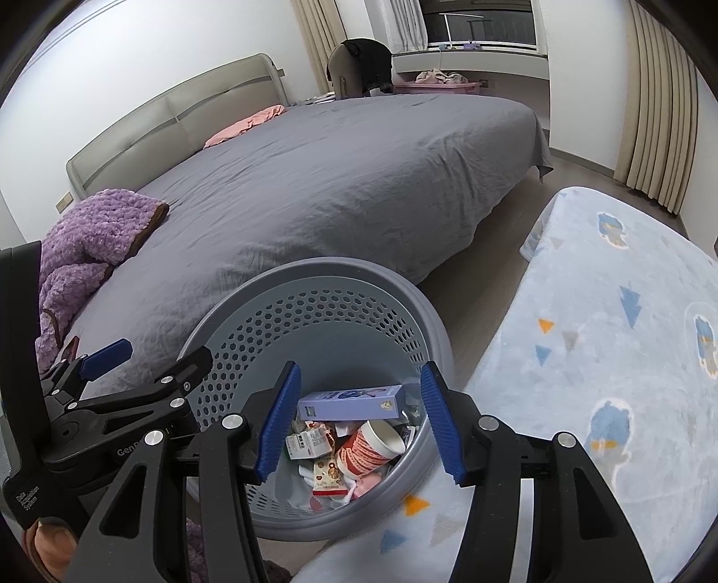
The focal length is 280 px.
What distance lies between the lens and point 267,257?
1.170ft

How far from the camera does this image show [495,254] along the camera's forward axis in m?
0.911

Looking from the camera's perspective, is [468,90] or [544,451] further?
[468,90]

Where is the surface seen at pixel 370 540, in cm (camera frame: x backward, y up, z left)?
(-12.7, -14.8, -0.6)

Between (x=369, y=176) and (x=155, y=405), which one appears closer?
(x=155, y=405)

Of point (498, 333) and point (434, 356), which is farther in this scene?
point (498, 333)

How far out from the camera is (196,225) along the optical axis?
1.431ft

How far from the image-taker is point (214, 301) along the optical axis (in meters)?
0.324

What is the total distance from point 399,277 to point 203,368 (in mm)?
175

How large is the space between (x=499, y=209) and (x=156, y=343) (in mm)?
1292

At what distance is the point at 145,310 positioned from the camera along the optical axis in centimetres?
30.7

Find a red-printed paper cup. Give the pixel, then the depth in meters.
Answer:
(375, 446), 0.320 meters

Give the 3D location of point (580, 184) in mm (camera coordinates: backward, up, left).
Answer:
(-1116, 713, -1288)

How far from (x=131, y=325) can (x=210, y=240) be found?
0.590 feet

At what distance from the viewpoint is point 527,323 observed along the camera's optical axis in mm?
205

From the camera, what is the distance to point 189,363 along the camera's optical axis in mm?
139

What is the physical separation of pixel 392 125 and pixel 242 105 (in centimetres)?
182.9

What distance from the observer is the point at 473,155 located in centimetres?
54.8
